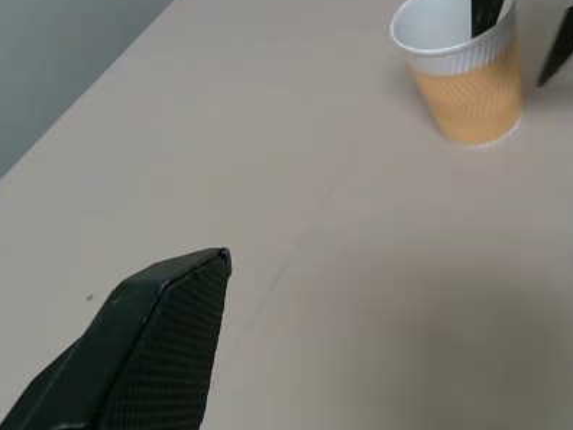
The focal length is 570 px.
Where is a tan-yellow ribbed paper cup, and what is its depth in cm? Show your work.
Location: (466, 76)
Endpoints: (418, 86), (516, 36)
Span in the image = √((516 − 418)² + (86 − 36)²) = 110 px
Physical span ≈ 6.2 cm
Depth = focal length × physical span ÷ span in the image = 570 × 6.2 ÷ 110 = 32.1 cm
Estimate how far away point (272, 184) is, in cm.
42.4
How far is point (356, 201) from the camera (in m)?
0.382
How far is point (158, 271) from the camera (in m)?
0.085
